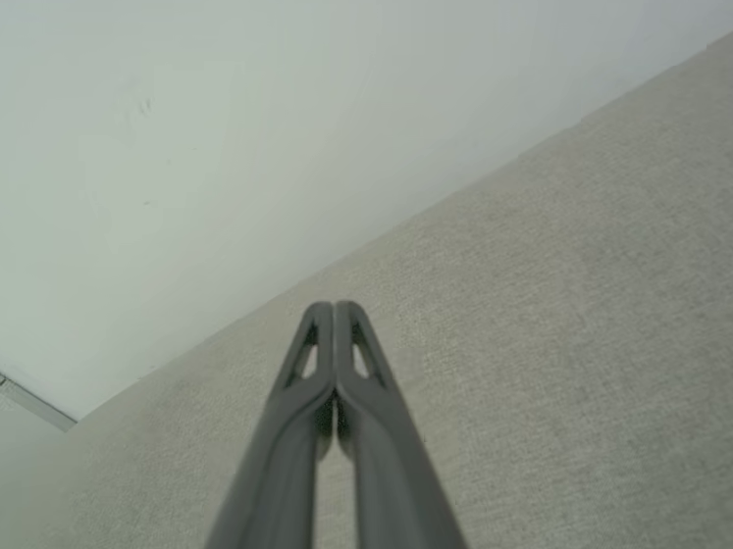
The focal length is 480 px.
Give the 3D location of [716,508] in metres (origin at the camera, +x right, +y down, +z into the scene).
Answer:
(0.124, 0.083, 0.172)

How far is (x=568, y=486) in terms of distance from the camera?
20.4 centimetres

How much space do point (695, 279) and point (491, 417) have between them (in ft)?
0.386

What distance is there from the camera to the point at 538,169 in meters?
0.403

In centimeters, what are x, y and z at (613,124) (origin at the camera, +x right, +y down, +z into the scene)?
(19.2, -11.7, 39.0)

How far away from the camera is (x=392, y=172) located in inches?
24.61

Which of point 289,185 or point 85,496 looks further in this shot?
point 289,185

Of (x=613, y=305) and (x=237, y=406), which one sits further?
(x=237, y=406)

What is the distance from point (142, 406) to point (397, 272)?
358mm

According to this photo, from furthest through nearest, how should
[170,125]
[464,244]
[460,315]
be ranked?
[170,125] → [464,244] → [460,315]

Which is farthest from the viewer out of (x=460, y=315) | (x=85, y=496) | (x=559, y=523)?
(x=85, y=496)

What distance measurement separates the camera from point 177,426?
0.441m

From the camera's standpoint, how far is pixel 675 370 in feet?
0.702

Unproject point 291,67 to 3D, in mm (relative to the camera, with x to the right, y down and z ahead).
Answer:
(-88, -243, 563)

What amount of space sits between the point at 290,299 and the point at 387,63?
0.292m

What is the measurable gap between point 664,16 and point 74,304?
90.8 centimetres

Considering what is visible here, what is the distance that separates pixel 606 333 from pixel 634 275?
0.129 feet

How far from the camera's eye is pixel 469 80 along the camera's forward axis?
0.564 meters

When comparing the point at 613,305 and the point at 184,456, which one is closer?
the point at 613,305

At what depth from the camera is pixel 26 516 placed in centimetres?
52.0

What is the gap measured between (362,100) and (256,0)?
15.9cm

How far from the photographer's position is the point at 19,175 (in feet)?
2.139

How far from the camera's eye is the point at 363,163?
0.621 m
